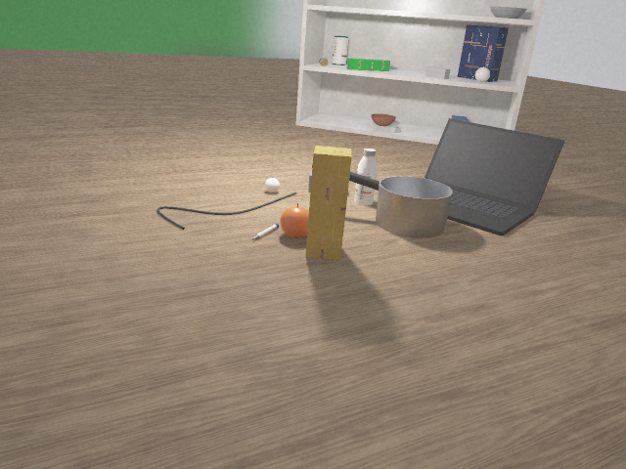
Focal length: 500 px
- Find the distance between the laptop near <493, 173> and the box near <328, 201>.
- 0.68m.
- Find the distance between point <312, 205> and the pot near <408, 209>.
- 0.26m.
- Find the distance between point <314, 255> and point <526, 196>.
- 0.69m.
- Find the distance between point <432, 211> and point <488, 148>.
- 0.45m.
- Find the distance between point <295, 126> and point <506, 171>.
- 1.05m.
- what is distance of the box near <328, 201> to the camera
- 0.96m.
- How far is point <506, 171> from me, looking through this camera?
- 1.41m.
